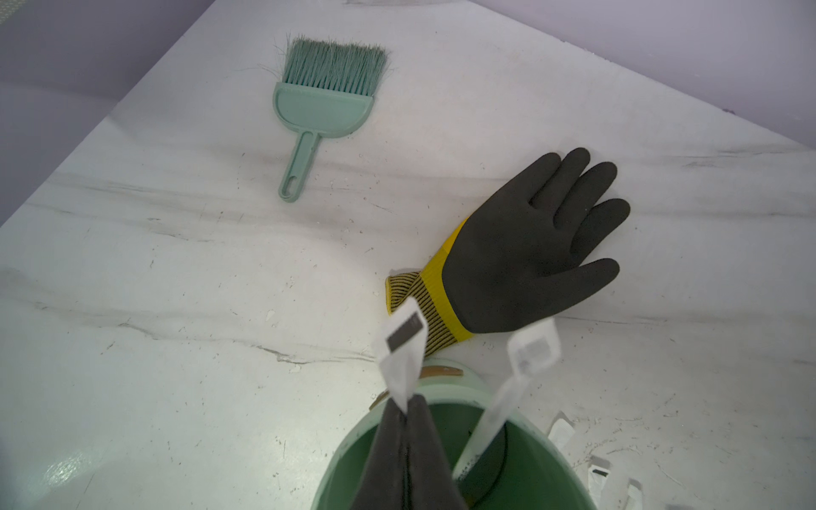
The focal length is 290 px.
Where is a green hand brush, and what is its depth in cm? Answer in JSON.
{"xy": [324, 91], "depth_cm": 32.9}
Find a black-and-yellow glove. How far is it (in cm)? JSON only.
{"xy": [505, 275], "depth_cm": 25.2}
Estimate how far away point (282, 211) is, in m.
0.306
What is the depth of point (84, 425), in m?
0.270
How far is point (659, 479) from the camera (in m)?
0.218
